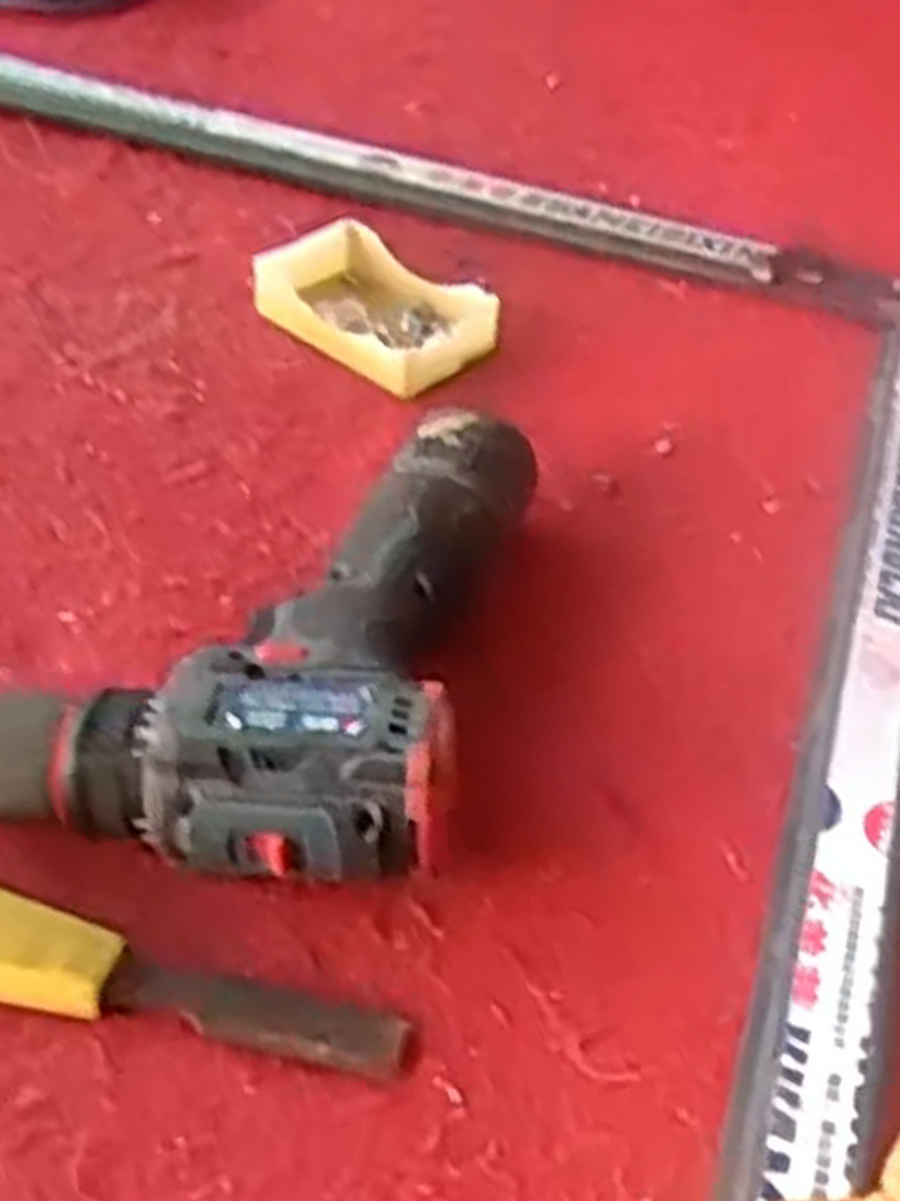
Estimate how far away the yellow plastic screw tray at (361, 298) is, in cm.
63.5
